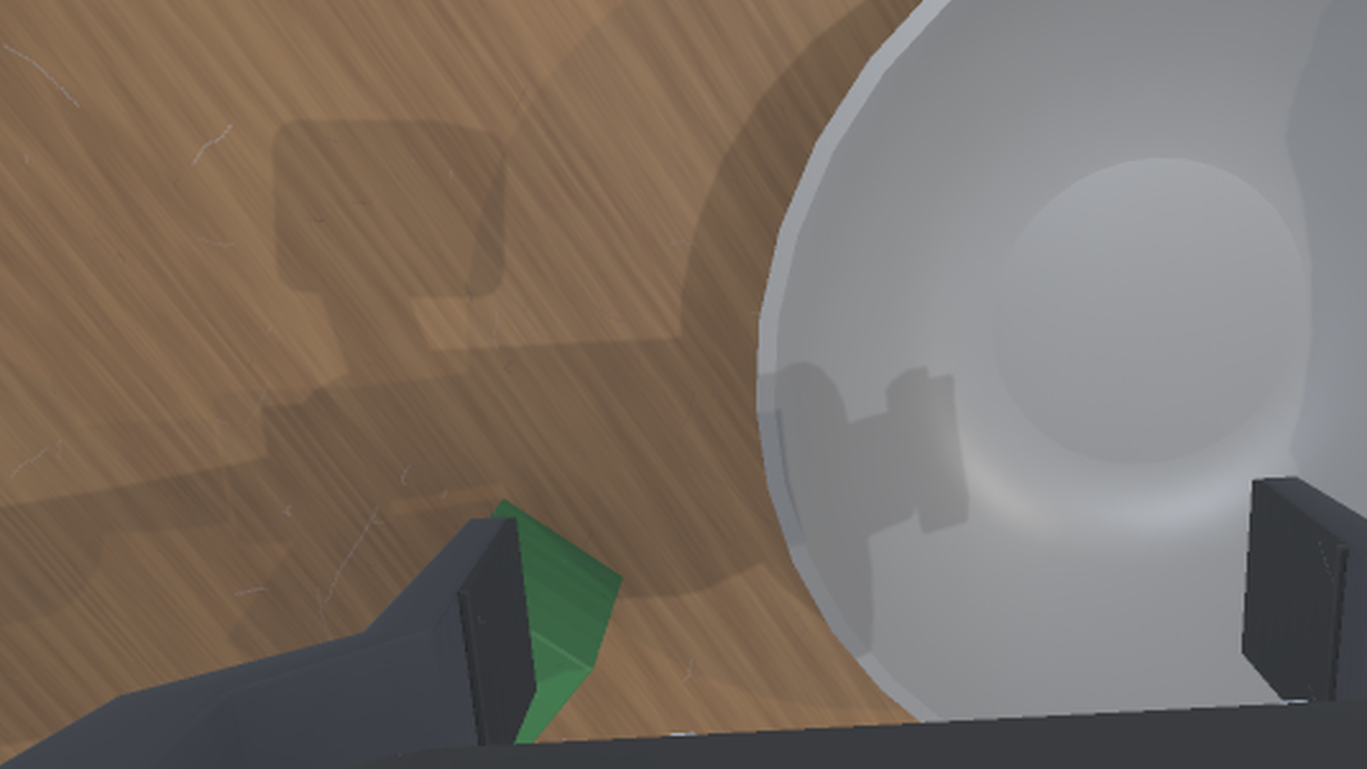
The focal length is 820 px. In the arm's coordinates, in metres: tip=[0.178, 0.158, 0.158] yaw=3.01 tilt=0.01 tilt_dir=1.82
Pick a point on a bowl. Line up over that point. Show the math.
Bowl: pixel (1199, 269)
Going straight down, the gripper lands at: (842, 395)
Offset right in the image ≈ 0.080 m
Offset up in the image ≈ 0.017 m
Image right, in the arm's axes = (cos(yaw), sin(yaw)) = (cos(3.01), sin(3.01)) = (-0.991, 0.131)
Image up, in the arm's axes = (-sin(yaw), cos(yaw)) = (-0.131, -0.991)
Move = offset right · image right + offset up · image up = 0.080 · (-0.991, 0.131) + 0.017 · (-0.131, -0.991) = (-0.082, -0.006) m
Goal = tip + move = (0.178, 0.158) + (-0.082, -0.006) = (0.096, 0.152) m
Distance to move = √((-0.082)² + (-0.006)²) = 0.082 m
Already lined up (within 0.02 m)? 0.082 ≥ 0.02, so no
